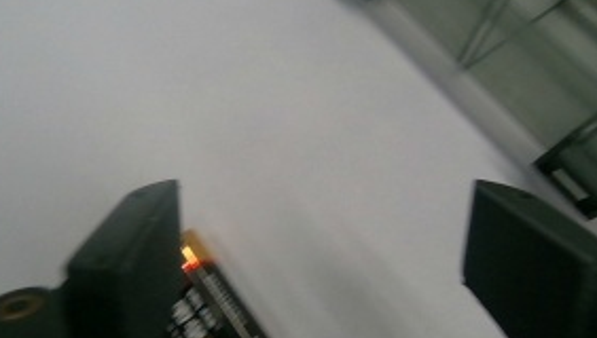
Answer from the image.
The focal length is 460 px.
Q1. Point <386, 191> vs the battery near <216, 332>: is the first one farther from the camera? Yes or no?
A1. Yes.

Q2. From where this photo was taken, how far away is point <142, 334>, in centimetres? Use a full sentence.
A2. Point <142, 334> sits 7.3 centimetres from the camera.

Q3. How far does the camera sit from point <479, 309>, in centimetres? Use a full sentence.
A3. Measured from the camera, point <479, 309> is 15.4 centimetres away.

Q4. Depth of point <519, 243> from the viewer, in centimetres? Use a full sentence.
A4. The estimated depth of point <519, 243> from the camera is 8.2 centimetres.

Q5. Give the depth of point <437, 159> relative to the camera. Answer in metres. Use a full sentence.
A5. The depth of point <437, 159> is 0.175 metres.

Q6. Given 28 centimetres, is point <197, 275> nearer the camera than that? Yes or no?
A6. Yes.

